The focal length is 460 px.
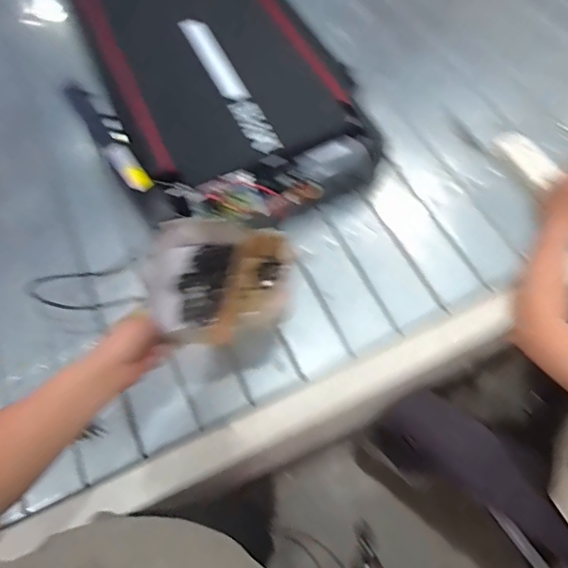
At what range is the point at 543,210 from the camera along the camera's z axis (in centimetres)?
96.9

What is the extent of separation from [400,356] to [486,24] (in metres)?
1.418

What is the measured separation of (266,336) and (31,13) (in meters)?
1.508

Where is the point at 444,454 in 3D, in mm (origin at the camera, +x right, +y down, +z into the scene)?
(522, 555, 1502)

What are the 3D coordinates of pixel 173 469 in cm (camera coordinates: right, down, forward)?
(-18.9, 31.7, 79.2)

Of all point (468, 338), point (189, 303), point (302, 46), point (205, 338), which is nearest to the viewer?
point (205, 338)

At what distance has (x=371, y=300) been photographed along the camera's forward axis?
0.927m

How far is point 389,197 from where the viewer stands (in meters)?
1.036

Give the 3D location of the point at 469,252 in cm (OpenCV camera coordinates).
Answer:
(39.1, -6.7, 96.7)

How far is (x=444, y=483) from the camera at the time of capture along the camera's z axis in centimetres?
148.4

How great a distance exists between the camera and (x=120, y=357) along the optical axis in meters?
0.587

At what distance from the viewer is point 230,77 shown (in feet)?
3.792

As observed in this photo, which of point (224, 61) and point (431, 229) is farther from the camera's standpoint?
point (224, 61)

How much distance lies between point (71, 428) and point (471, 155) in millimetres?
1005

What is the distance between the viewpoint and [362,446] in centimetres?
156.7

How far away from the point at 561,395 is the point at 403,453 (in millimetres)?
517

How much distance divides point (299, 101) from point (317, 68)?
104 mm

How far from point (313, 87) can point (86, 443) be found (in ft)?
2.997

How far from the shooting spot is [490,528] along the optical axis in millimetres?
1397

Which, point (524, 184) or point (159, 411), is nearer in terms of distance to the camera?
point (159, 411)

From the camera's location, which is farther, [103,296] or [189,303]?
[103,296]

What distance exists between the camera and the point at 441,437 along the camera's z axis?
59.64 inches

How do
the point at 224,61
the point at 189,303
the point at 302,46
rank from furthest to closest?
1. the point at 224,61
2. the point at 302,46
3. the point at 189,303
